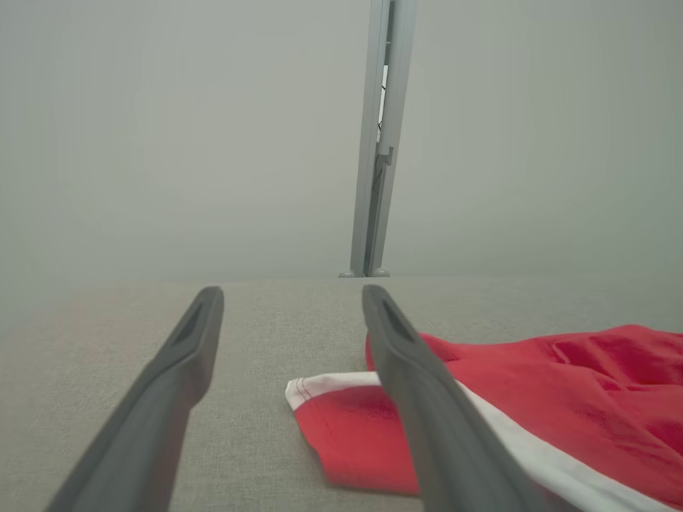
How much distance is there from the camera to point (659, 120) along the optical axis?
74.3 cm

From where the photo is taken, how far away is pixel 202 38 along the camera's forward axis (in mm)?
562

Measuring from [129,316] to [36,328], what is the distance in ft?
0.33

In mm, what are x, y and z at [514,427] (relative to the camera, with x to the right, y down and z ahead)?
(102, 102, 223)

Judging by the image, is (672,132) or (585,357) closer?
(585,357)

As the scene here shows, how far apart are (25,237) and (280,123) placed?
59.5 cm

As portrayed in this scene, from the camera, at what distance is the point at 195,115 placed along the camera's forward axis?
615mm

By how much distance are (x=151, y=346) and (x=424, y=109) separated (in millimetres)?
614

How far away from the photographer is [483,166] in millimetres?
744

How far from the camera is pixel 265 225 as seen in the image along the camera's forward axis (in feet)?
2.39

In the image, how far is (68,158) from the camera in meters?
0.61

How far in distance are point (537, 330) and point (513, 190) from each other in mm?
472

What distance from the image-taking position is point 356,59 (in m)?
0.62

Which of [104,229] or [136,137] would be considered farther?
[104,229]

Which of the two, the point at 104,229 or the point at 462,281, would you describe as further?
the point at 104,229

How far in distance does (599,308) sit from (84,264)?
0.90 meters

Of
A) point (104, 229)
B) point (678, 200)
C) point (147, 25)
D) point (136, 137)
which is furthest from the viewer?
point (678, 200)

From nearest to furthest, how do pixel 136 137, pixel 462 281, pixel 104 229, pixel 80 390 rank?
pixel 80 390, pixel 462 281, pixel 136 137, pixel 104 229

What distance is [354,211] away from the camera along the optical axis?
2.448ft

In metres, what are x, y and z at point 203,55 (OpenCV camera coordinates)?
(-0.237, -0.348, 0.575)

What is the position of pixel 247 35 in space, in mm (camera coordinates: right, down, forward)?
(-158, -376, 573)

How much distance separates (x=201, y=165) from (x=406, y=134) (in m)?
0.40

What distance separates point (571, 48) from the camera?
66.3 centimetres
